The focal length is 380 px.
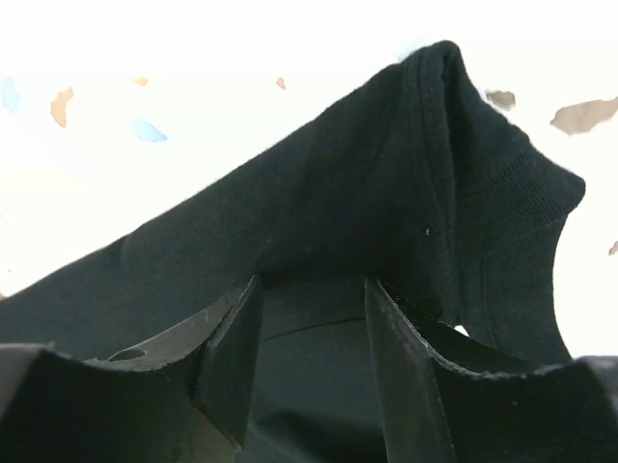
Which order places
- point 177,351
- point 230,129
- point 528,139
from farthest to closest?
point 230,129
point 528,139
point 177,351

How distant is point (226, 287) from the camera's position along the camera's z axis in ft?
0.523

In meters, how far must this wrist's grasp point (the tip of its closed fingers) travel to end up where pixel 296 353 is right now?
0.041

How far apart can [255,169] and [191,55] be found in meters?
0.041

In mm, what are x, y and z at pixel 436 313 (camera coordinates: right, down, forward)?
(45, 29, 143)

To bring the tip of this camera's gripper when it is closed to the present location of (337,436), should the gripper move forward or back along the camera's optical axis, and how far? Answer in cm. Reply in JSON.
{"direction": "forward", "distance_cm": 4.5}

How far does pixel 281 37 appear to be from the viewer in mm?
114

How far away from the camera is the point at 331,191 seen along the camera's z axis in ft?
0.419

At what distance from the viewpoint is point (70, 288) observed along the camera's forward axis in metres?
0.186

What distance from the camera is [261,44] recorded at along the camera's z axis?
0.116 m

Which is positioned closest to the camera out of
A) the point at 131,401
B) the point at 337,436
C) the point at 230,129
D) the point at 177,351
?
the point at 131,401

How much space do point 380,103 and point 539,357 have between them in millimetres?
118

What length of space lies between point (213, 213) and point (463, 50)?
10.0cm

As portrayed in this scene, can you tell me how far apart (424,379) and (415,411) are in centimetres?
1.0

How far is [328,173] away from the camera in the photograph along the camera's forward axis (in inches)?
4.92

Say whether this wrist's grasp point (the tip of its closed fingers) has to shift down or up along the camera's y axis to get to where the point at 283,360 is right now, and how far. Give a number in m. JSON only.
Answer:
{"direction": "down", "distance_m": 0.039}

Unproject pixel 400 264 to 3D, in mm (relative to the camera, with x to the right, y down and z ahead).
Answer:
(30, 10, 138)

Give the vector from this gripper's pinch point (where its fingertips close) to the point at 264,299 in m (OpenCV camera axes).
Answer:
(-0.021, 0.008, 0.009)

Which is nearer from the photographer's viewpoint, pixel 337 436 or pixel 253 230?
pixel 253 230

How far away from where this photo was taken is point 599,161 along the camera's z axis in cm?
11.3

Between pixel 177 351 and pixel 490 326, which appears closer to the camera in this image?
pixel 177 351

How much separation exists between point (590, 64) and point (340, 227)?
85 mm

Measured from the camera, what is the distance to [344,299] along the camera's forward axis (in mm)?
152

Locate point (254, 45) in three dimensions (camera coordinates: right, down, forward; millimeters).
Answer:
(-19, -59, 117)

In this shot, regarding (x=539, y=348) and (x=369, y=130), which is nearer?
(x=369, y=130)

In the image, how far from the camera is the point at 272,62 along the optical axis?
118 mm

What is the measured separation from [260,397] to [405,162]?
0.140 m
